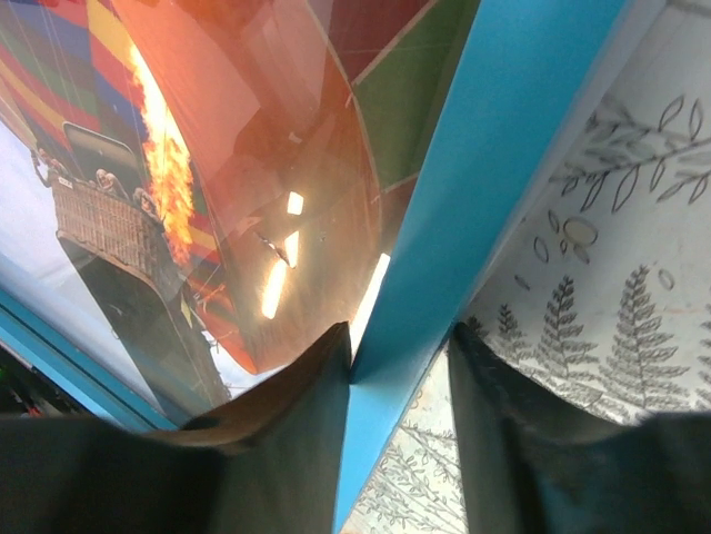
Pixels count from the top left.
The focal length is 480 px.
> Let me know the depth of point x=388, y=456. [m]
~0.211 m.
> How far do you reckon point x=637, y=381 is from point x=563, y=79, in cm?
~8.5 cm.
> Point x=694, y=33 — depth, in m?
~0.080 m.
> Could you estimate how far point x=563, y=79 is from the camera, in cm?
~8.0 cm.
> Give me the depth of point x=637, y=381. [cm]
~12.2 cm.
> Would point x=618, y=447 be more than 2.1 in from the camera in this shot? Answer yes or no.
No.
